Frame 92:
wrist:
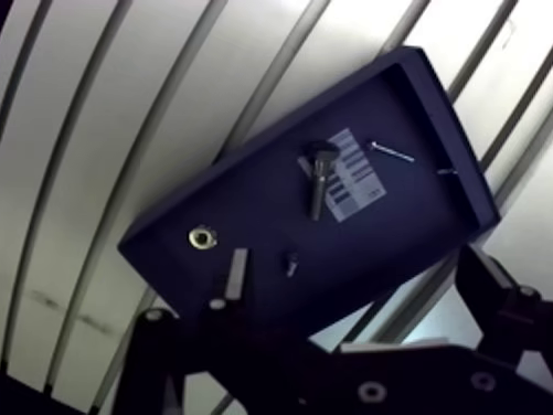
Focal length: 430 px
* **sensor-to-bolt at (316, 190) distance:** 0.251 meters
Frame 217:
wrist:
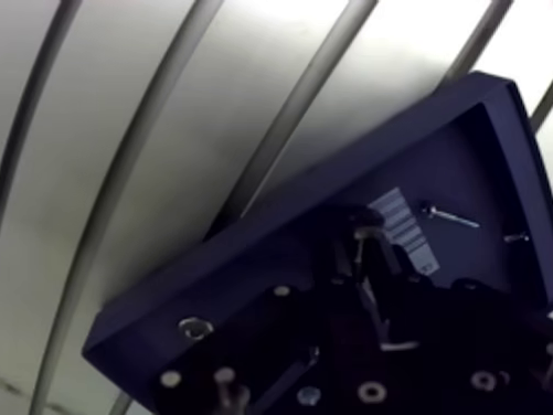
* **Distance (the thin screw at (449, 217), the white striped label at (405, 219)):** 0.021 meters
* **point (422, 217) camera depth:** 0.178 meters
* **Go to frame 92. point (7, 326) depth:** 0.313 meters
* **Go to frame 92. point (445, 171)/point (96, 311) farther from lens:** point (96, 311)
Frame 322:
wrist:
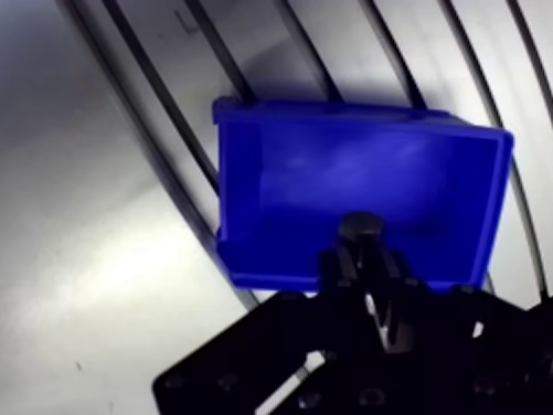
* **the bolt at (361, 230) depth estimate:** 0.169 meters
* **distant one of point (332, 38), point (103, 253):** point (103, 253)
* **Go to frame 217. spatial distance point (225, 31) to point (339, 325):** 0.110 meters
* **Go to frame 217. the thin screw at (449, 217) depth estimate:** 0.176 meters
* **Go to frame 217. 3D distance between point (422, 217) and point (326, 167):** 0.051 meters
